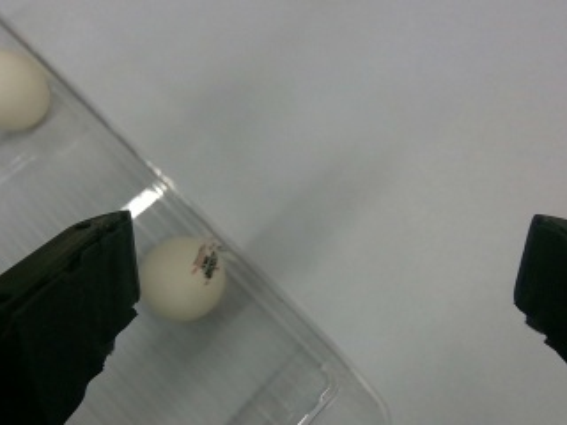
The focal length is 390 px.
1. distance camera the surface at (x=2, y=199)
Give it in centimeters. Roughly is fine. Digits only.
21
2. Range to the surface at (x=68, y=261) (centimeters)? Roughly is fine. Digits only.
7
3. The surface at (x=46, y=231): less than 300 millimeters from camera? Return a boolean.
true
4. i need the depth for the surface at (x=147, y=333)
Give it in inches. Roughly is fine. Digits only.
8
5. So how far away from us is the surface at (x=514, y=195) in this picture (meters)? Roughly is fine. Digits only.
0.24
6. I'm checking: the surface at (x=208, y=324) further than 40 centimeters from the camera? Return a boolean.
false
